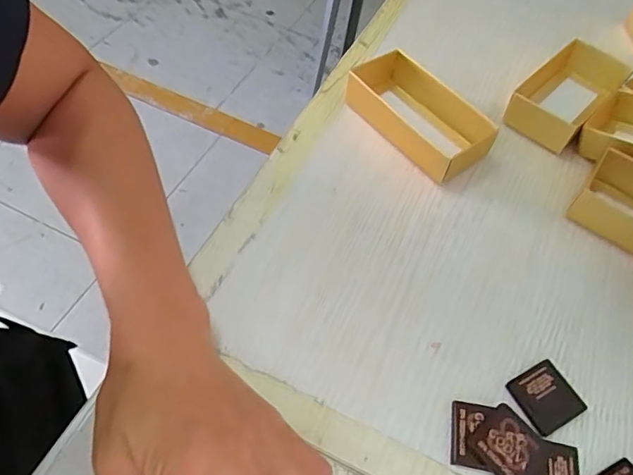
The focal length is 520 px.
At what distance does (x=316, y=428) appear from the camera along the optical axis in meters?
0.283

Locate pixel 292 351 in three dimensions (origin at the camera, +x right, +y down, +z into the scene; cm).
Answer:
(-1.4, 6.7, 30.6)

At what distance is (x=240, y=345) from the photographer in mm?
303

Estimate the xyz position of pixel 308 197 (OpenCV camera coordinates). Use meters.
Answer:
(-0.006, -0.029, 0.381)

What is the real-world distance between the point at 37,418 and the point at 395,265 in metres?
0.302

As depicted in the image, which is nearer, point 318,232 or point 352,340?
point 352,340

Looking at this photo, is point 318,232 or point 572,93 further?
point 572,93

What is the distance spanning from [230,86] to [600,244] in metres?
1.385

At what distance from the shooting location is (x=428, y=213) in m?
0.377

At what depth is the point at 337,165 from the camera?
0.406m

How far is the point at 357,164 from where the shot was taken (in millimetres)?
409

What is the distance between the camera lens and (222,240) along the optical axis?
350 millimetres

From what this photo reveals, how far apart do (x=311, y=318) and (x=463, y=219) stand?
0.460 feet

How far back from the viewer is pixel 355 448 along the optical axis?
0.280 m

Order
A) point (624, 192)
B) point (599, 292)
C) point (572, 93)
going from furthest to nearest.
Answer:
point (572, 93)
point (624, 192)
point (599, 292)

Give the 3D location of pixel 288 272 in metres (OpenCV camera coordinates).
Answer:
(-0.018, 0.023, 0.341)

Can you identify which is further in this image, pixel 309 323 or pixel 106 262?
pixel 309 323

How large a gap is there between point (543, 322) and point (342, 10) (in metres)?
1.821

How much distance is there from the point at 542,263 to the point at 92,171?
0.991 feet

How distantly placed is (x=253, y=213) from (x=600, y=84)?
0.368 metres

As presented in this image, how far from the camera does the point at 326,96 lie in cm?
44.2

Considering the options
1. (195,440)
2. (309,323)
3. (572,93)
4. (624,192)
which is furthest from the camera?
(572,93)

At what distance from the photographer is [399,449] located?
28.1 centimetres
